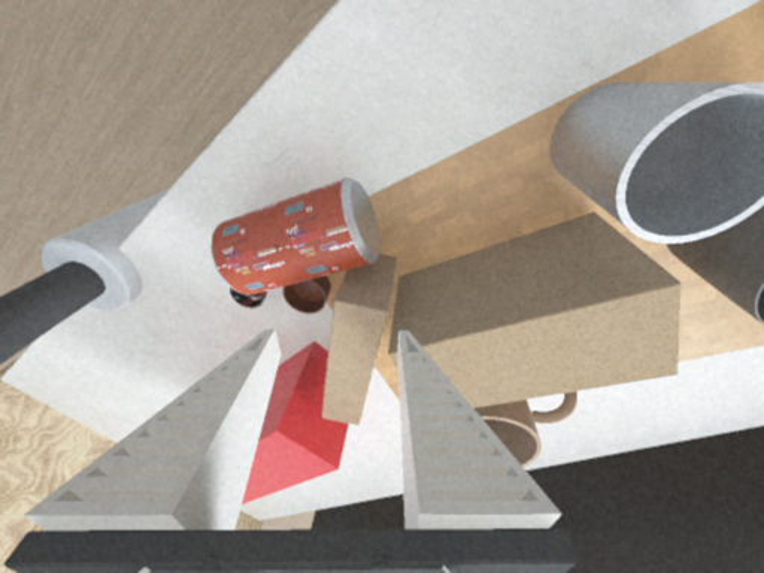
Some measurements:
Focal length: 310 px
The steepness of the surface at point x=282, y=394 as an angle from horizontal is 90 degrees.
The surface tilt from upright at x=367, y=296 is 0 degrees.
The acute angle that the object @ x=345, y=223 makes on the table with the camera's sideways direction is 20 degrees.
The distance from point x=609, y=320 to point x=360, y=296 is 15.6 centimeters.
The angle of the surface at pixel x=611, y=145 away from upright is 1 degree.
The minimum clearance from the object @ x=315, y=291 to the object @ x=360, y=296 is 1.9 centimeters.
